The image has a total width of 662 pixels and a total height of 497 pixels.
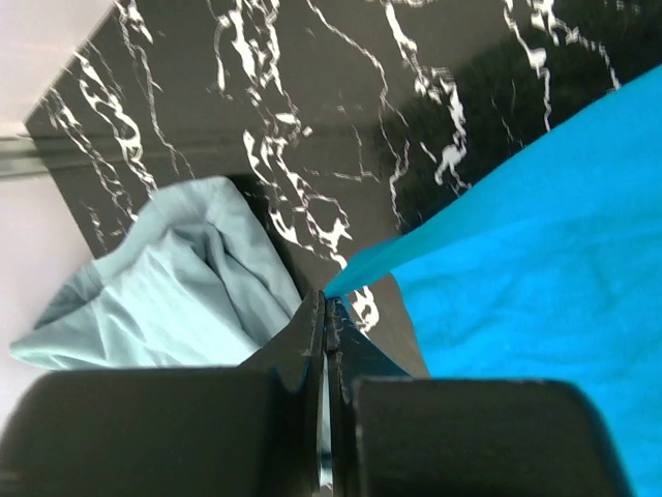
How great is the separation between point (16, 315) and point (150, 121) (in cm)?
21.8

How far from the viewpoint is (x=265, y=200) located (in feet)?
0.887

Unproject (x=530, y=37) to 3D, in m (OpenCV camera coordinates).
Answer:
(0.089, -0.097, 0.180)

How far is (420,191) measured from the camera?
8.75 inches

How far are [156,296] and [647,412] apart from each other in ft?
0.993

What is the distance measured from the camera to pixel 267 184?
266mm

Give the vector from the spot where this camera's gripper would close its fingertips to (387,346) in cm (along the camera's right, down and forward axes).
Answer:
(3.7, 4.2, 11.2)

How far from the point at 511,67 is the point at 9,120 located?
408mm

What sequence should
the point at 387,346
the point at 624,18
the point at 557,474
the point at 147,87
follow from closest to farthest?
1. the point at 557,474
2. the point at 624,18
3. the point at 387,346
4. the point at 147,87

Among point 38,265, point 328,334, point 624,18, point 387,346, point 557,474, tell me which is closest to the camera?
point 557,474

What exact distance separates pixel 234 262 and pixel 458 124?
162 mm

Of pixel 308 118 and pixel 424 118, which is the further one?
pixel 308 118

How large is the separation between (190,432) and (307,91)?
0.231 metres

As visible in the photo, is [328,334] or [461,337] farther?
[461,337]

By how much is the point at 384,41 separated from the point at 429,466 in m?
0.219

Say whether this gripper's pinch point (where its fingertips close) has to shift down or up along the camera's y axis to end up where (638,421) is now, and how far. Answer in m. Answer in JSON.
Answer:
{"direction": "down", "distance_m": 0.065}

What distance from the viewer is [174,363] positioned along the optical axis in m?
0.332

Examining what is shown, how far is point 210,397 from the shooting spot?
32 millimetres

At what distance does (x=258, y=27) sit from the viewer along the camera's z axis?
0.237 meters

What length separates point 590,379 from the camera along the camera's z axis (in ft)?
0.659

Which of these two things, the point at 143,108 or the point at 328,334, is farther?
the point at 143,108

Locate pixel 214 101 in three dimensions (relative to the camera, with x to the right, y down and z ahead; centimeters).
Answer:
(-7.8, -10.0, 26.6)

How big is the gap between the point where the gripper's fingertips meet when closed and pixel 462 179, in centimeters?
11.0

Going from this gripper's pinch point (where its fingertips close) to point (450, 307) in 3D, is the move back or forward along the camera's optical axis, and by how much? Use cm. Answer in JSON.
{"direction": "forward", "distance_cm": 6.1}

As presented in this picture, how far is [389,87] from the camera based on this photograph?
21.4cm

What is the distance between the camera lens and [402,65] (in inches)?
8.17

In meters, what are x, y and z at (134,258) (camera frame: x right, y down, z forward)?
(-0.163, 0.005, 0.331)
